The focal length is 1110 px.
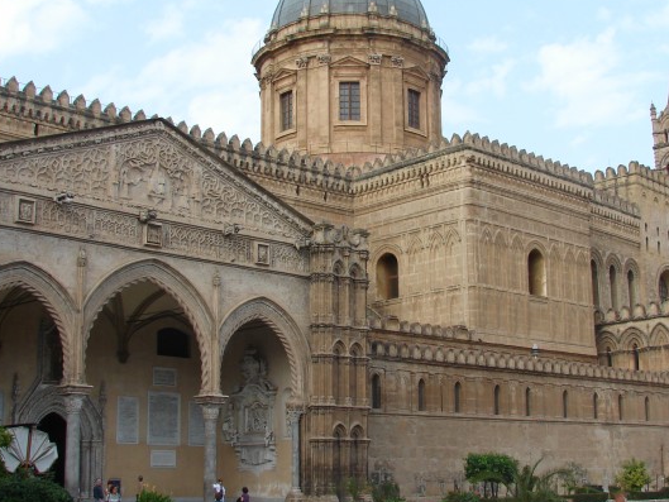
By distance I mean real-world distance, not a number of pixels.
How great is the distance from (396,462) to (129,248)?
12.1 meters

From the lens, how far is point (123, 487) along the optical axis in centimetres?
3286

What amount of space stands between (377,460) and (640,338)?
2008 cm

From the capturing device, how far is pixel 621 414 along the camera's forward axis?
45669 mm

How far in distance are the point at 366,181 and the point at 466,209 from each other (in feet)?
19.0

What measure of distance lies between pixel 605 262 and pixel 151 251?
98.0 ft

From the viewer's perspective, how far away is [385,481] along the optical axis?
35488mm

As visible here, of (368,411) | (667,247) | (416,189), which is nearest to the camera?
(368,411)

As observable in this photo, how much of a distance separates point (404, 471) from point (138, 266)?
1203 cm

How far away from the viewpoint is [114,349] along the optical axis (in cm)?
3364

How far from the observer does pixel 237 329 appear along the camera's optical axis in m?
32.1

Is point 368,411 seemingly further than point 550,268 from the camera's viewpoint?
No

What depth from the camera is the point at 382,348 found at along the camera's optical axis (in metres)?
36.6

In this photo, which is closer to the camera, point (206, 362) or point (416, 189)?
point (206, 362)

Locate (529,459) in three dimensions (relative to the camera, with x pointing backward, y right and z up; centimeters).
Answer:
(-4115, 723, -774)

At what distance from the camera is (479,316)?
4401 centimetres

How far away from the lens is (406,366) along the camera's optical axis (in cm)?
3721

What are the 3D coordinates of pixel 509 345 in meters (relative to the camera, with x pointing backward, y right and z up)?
(-44.83, 7.06, -3.84)

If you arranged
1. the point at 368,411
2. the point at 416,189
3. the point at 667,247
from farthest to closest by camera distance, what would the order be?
the point at 667,247, the point at 416,189, the point at 368,411

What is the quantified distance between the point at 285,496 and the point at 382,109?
23.3 m

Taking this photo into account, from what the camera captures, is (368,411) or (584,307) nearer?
(368,411)

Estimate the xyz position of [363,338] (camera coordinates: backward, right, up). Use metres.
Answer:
(-34.33, 0.90, -2.69)

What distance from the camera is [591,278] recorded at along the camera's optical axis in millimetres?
50832
